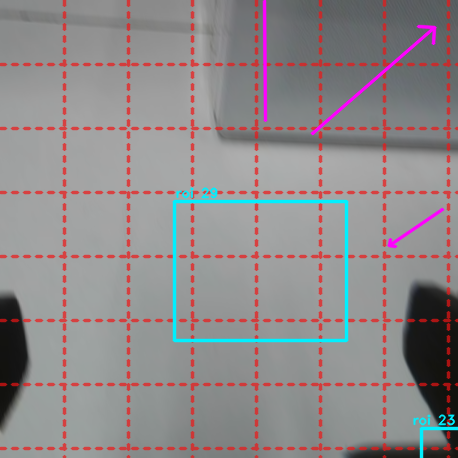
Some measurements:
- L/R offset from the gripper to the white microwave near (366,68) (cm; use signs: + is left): -15
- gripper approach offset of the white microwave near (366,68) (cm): 39
